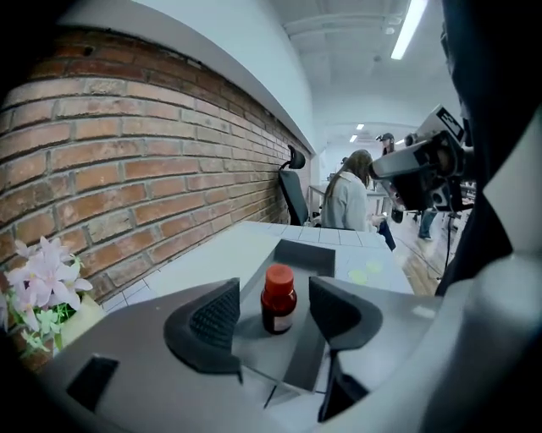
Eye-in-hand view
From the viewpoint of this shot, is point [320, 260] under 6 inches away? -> no
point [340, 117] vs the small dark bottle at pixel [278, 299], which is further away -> point [340, 117]
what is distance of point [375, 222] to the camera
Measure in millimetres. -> 857 millimetres
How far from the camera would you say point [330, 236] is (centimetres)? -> 42.6 centimetres
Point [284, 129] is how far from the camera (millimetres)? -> 1097 millimetres
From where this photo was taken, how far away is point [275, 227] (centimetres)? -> 54.4 centimetres
